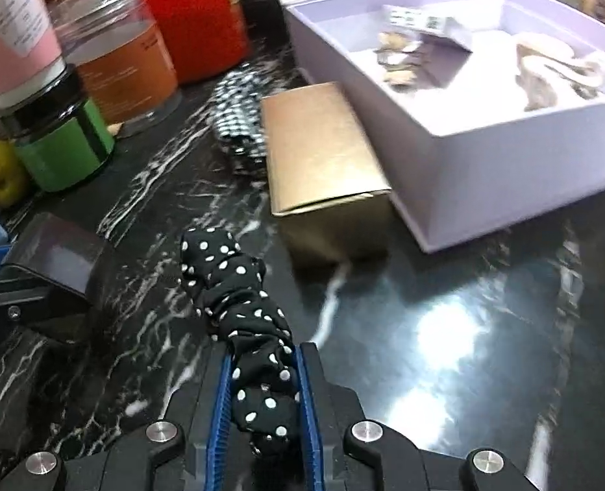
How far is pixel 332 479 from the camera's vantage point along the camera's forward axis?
0.069 metres

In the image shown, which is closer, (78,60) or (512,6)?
(78,60)

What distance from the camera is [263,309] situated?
125mm

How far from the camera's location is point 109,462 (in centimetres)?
6.4

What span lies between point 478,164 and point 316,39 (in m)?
0.144

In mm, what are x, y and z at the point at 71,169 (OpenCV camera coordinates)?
(-164, -55, 247)

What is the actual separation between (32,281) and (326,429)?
0.116 m

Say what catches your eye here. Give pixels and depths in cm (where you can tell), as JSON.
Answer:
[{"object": "gold carton", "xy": [324, 169], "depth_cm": 16.0}, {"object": "open lilac box", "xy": [500, 111]}, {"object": "black polka-dot scrunchie", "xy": [246, 312], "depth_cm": 12.3}]

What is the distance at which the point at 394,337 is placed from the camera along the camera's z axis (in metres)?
0.149

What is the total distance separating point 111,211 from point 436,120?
0.701ft

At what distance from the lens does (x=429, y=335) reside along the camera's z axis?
0.147m

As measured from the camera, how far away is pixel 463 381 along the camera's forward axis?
0.132 m

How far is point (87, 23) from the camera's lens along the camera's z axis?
0.222 m

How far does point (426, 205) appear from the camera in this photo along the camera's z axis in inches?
6.25

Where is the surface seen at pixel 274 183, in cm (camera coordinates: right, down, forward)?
(-1.1, -2.5, 16.1)

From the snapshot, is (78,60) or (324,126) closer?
(324,126)

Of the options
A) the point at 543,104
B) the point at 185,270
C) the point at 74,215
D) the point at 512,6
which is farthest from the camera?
the point at 512,6

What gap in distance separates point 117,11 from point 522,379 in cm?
32.0
